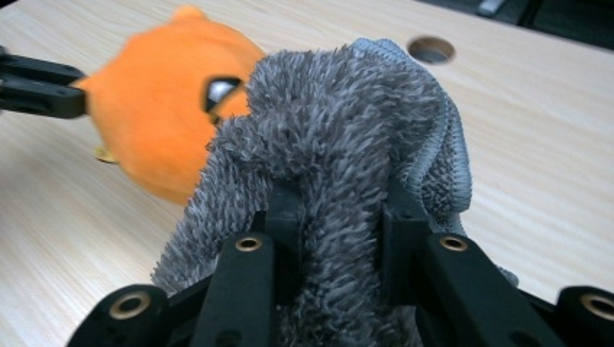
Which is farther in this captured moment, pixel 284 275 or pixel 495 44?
pixel 495 44

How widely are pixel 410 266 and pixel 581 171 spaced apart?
0.823ft

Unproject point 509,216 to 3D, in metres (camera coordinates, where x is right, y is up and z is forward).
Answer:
(0.147, -0.030, 0.226)

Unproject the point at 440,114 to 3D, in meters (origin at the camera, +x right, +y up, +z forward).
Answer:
(0.044, 0.019, 0.101)

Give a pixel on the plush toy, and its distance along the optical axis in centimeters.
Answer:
(160, 109), 17.5 centimeters

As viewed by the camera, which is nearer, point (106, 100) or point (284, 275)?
point (284, 275)

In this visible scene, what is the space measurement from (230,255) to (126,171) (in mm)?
158

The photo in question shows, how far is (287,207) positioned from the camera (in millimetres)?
83

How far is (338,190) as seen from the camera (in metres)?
0.09

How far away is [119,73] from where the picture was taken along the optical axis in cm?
18.5

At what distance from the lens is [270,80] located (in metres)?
0.10

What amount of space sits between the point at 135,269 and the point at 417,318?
0.698 feet

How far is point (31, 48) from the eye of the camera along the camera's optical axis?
1.248ft

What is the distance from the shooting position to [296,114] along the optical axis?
8.9 cm

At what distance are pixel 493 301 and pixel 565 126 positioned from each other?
291 millimetres

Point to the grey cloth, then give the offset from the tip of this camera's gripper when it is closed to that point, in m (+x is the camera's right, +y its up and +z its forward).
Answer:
[341,145], offset (0.001, 0.016, -0.027)

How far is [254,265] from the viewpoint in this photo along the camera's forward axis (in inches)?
2.54

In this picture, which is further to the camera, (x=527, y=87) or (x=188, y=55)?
(x=527, y=87)

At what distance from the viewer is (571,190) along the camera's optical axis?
0.23 meters
